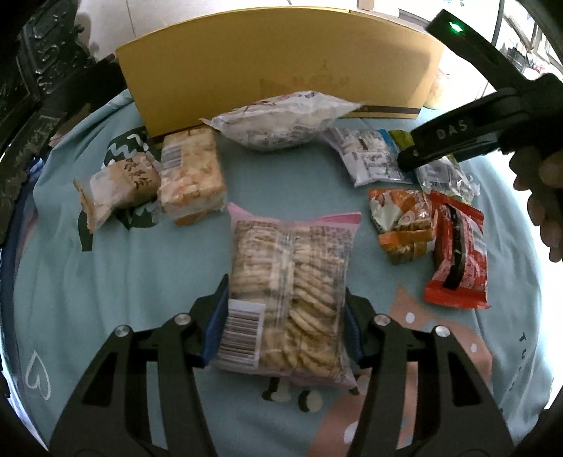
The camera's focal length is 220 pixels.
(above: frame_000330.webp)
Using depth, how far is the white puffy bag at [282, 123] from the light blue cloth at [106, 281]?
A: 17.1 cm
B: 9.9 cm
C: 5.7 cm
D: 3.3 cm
A: 17.1 cm
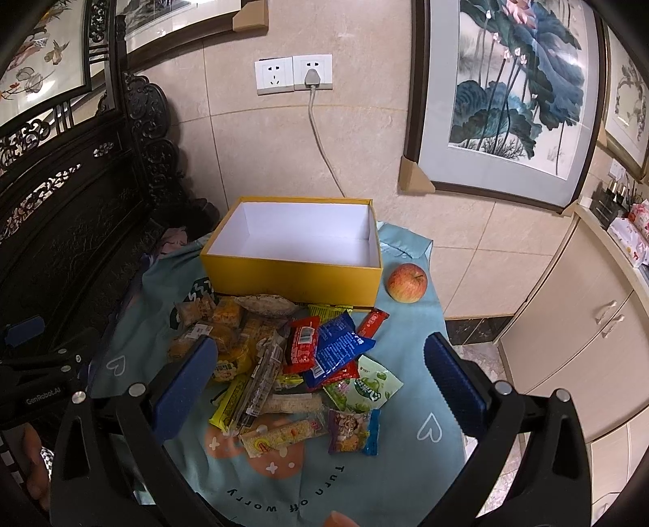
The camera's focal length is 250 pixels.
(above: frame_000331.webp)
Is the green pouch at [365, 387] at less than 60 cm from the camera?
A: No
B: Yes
B: Yes
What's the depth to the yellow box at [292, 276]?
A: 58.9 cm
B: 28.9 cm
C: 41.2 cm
C: 41.2 cm
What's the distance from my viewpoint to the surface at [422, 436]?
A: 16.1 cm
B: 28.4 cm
B: 28.4 cm
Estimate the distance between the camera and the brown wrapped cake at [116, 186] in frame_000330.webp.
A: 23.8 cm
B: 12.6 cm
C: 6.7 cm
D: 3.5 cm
B: 12.6 cm
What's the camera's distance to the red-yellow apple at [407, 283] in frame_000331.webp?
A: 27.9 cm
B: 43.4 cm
B: 43.4 cm
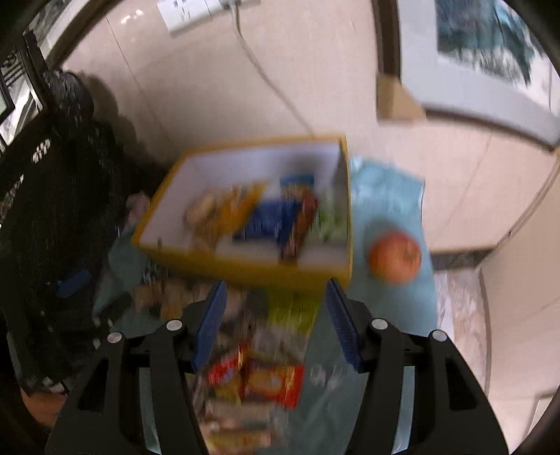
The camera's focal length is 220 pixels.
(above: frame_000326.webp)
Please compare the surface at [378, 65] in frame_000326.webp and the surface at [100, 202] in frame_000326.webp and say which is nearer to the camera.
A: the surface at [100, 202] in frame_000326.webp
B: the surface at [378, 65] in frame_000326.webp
B: the surface at [378, 65] in frame_000326.webp
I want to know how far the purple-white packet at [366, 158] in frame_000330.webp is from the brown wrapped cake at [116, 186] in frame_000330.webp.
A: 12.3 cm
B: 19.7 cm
B: 19.7 cm
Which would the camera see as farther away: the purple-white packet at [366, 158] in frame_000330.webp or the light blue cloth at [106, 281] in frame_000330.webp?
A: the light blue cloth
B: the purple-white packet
B: the purple-white packet
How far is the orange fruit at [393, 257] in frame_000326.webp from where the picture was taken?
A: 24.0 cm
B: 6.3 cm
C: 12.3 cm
A: 24.0 cm
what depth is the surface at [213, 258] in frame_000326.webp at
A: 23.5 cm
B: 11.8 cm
A: 23.5 cm
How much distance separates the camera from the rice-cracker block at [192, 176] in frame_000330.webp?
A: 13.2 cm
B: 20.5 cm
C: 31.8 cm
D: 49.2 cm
A: 13.2 cm
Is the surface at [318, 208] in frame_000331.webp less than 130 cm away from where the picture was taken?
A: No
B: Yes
B: Yes
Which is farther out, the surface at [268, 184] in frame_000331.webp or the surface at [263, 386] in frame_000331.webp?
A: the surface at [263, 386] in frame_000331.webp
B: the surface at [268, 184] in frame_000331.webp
B: the surface at [268, 184] in frame_000331.webp
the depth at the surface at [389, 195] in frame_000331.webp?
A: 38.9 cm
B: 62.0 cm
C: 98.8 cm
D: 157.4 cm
B: 62.0 cm
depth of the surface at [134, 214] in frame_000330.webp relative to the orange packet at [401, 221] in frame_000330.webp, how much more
2.5 cm
